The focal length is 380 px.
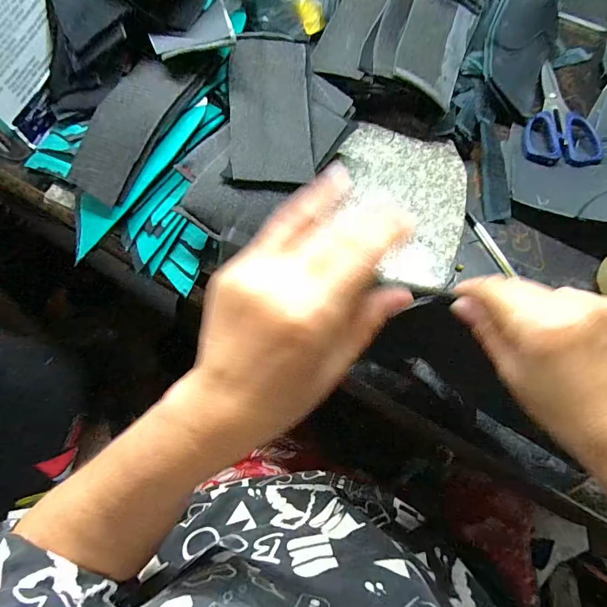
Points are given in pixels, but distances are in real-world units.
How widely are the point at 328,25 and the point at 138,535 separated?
53.0cm

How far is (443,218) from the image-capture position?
38.9cm

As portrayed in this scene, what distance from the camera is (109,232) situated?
35.7 cm

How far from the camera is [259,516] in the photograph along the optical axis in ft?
1.213

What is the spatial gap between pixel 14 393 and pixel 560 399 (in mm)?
549

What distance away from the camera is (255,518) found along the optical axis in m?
0.369

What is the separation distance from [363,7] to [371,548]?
22.64 inches

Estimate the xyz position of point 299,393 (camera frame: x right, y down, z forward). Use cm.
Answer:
(-0.2, 4.2, 17.8)

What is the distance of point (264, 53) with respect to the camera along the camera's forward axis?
384 mm

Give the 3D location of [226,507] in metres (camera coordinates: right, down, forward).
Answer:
(-0.078, 0.207, 0.382)

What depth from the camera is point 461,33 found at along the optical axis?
0.450 metres

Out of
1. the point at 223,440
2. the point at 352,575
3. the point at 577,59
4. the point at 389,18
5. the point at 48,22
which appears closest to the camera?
the point at 223,440

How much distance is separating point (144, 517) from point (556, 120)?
569 millimetres

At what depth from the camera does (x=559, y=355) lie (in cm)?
19.3

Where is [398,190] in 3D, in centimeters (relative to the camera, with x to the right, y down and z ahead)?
(10.1, -12.0, 39.9)

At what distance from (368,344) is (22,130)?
0.446m

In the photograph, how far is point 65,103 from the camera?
0.399m

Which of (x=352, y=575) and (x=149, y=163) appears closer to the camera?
(x=352, y=575)

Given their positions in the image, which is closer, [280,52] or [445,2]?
[280,52]

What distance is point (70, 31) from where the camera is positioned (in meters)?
0.367

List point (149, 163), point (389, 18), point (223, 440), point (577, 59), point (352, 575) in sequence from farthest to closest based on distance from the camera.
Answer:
1. point (577, 59)
2. point (389, 18)
3. point (149, 163)
4. point (352, 575)
5. point (223, 440)

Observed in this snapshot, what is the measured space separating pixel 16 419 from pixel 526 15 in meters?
0.799

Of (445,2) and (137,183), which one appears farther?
(445,2)
